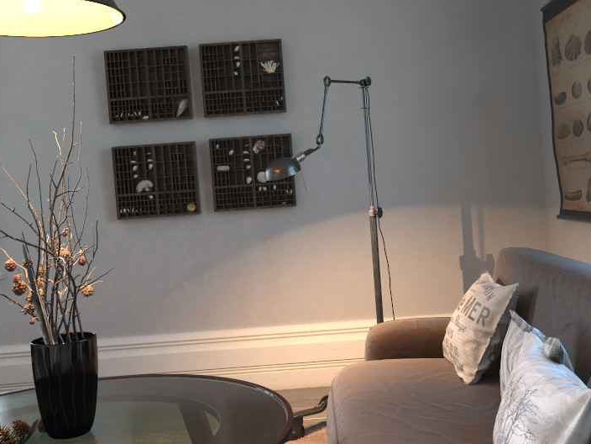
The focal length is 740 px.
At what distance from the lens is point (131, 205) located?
14.0 ft

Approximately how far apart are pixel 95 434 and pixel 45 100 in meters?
2.65

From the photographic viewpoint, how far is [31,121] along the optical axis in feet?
14.1

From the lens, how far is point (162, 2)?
4.24 meters

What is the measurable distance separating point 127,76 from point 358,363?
2.22m

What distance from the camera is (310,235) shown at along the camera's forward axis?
14.1 ft

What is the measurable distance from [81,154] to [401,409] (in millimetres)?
2710

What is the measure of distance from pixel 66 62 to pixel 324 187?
5.39 feet

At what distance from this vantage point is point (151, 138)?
428cm

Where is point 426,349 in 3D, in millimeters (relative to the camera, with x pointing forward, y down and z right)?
(3028, 513, 532)

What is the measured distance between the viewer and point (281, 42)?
420 cm

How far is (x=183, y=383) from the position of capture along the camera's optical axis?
8.65 feet

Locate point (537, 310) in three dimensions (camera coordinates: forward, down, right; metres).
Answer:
(2.46, 0.29, 0.80)

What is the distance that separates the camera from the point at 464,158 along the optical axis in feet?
14.0

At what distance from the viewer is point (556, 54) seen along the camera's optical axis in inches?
147

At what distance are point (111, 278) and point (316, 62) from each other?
1711 millimetres

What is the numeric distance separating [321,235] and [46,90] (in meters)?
1.79

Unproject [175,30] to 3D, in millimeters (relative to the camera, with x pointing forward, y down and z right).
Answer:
(4248, -1097, -687)
